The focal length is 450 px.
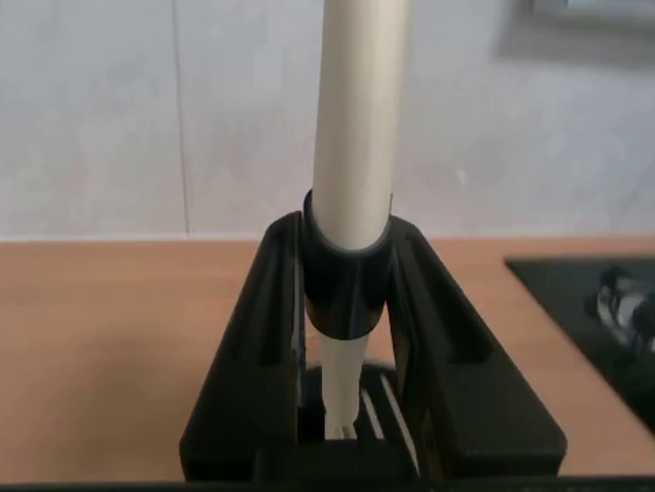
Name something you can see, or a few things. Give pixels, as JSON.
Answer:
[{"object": "cream utensil", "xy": [359, 123]}]

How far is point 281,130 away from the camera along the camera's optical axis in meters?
0.66

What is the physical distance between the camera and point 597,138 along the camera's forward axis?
26.72 inches

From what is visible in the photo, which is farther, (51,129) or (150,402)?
(51,129)

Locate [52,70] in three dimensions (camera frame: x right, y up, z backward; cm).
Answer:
(-34.6, 22.1, -54.4)

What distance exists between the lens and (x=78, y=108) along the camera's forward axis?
1.894 feet

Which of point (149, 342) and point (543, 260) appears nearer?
point (149, 342)

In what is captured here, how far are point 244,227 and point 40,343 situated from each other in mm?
351

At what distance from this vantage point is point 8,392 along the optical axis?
0.41 meters

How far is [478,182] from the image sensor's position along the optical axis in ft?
2.38

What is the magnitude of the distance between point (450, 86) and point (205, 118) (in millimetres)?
341

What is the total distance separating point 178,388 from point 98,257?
10.23 inches

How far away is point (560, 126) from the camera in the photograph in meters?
0.68

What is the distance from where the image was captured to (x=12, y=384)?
420 millimetres

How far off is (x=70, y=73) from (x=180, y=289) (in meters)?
0.31

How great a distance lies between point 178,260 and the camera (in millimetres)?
631

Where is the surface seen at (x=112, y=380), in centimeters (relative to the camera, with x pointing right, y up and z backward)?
(-22.1, -13.8, -44.5)

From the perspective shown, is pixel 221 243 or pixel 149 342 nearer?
pixel 149 342
